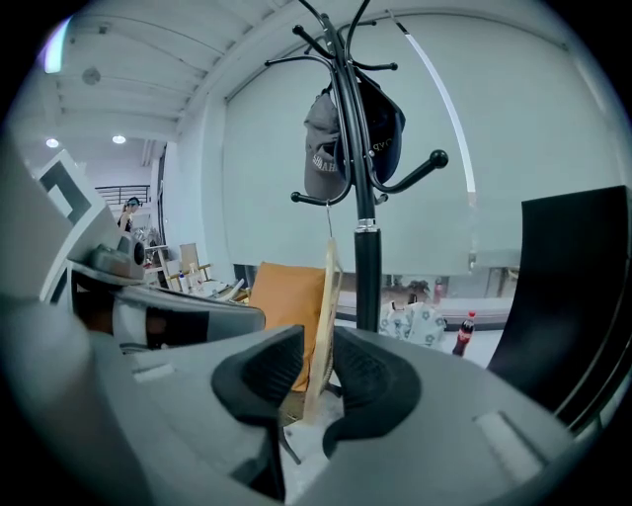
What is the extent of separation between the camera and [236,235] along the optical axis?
46.61 inches

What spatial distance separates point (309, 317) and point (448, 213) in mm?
710

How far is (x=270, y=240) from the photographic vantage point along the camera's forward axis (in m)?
0.988

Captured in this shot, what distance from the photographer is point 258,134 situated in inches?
36.01

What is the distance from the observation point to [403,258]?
0.612 meters

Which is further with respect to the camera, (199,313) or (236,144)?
(236,144)

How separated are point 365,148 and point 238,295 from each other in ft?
2.861

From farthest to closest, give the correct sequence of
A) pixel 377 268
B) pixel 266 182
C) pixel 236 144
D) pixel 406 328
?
pixel 236 144 → pixel 266 182 → pixel 406 328 → pixel 377 268

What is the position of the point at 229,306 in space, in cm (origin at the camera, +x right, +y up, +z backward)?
(-6.1, -3.8, -9.1)

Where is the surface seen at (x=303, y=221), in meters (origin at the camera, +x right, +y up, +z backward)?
(-0.079, 0.176, -0.839)

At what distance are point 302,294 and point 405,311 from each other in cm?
51.0

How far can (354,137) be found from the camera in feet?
0.729

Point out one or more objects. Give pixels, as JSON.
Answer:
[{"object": "wooden hanger", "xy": [325, 302]}]

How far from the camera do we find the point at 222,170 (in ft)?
3.887

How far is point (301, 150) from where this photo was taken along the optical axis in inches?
30.46

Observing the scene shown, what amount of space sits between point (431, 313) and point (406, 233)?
390mm

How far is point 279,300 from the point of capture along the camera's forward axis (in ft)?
1.970

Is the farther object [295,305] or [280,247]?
[280,247]
